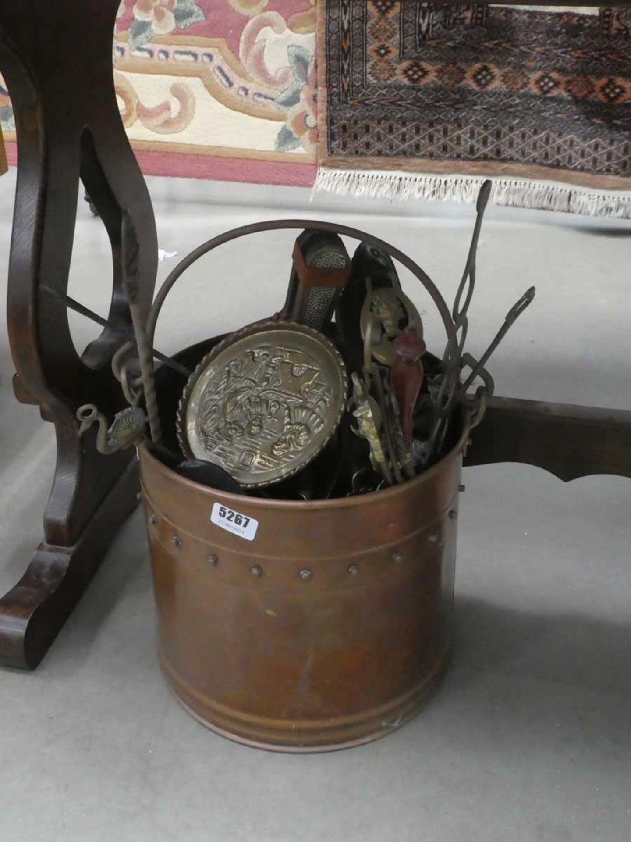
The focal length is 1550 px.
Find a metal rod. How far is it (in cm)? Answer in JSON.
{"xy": [139, 322], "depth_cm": 142.3}
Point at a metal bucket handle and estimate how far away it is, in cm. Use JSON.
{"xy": [313, 226], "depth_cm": 144.1}
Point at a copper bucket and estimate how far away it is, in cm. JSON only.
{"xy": [303, 590], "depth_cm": 143.9}
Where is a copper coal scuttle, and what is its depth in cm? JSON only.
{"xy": [305, 494], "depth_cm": 158.4}
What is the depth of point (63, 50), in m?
1.612
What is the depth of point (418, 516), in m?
1.456
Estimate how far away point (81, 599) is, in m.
1.760
